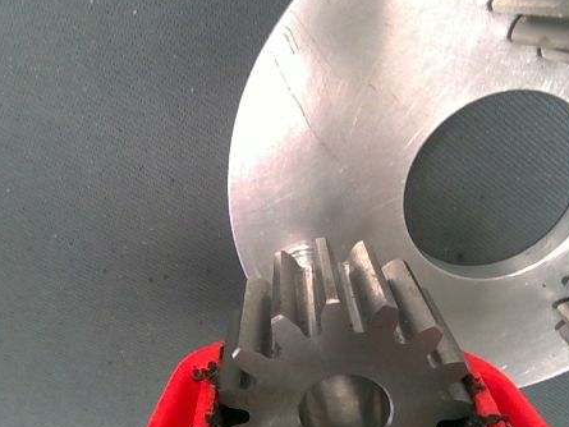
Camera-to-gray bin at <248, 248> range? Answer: can't see any gray bin
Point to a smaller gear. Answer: <344, 399>
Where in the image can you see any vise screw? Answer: can't see any vise screw
